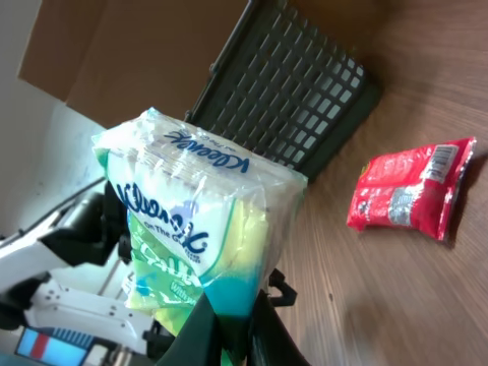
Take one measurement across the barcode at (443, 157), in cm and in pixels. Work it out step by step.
Physical size ≈ 4.1 cm
Edges: (431, 179), (450, 145)
Size in the image = sqrt((450 - 431)^2 + (179 - 145)^2) = 39 px
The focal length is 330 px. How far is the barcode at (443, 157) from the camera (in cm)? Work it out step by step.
Depth = focal length * physical size / size in the image = 330 * 4.1 / 39 = 34.7 cm
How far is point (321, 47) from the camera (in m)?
0.548
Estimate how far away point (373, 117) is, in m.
0.566
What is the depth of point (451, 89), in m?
0.420
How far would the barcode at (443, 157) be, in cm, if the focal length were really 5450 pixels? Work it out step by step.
Depth = focal length * physical size / size in the image = 5450 * 4.1 / 39 = 572.9 cm
